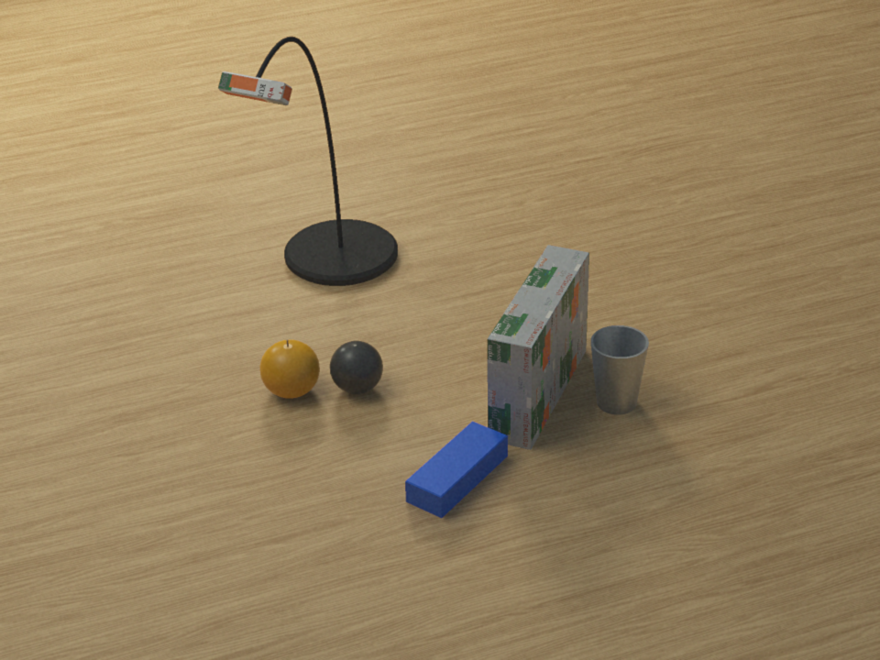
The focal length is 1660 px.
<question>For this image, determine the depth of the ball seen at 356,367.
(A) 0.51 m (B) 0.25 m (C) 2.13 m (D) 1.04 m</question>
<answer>(C)</answer>
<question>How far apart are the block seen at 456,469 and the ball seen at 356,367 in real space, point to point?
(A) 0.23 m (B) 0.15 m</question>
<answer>(A)</answer>
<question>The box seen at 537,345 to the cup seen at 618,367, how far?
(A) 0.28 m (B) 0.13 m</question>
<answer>(B)</answer>
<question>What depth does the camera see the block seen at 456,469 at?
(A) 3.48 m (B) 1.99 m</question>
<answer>(B)</answer>
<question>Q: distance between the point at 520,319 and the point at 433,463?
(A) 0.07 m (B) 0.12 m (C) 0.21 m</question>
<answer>(C)</answer>
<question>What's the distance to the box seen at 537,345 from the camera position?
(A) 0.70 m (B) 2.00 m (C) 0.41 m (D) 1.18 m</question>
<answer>(B)</answer>
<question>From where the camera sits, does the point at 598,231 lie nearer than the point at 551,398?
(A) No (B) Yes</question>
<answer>(A)</answer>
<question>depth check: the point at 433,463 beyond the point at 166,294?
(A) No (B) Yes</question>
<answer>(A)</answer>
